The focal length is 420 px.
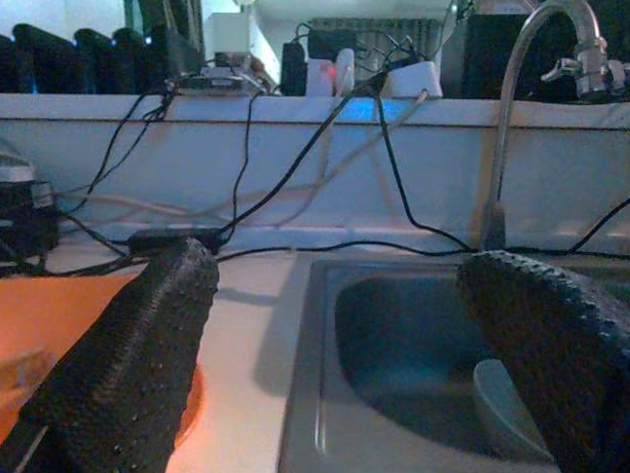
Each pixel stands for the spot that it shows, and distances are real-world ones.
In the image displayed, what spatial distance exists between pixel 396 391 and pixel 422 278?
0.159 meters

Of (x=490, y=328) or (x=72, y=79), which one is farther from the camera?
(x=72, y=79)

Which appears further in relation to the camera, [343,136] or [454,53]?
[454,53]

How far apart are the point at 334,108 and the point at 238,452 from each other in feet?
1.576

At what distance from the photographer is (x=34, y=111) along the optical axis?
61.9 cm

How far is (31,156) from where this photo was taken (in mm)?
645

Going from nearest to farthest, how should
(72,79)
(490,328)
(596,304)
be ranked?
(596,304), (490,328), (72,79)

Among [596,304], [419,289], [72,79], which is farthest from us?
[72,79]

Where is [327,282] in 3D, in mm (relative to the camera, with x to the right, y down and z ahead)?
(15, 58, 532)

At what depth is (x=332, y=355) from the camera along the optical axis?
1.168ft

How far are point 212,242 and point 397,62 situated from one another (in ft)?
1.242

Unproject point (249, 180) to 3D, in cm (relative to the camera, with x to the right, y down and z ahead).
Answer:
(-10.0, -8.5, 62.9)

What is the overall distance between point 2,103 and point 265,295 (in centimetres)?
51.0

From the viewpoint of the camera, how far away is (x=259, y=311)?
44.4 centimetres

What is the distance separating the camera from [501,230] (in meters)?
0.573

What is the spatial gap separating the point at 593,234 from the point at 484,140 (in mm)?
226

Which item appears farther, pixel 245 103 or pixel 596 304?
pixel 245 103

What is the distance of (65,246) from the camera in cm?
62.9

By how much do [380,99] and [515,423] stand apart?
43.3 cm

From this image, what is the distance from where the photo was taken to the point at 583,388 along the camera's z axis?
64mm

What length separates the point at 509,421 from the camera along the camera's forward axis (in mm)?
435

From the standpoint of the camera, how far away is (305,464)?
0.231 meters

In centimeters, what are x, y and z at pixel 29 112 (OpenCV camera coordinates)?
(-43.2, -18.7, 62.0)
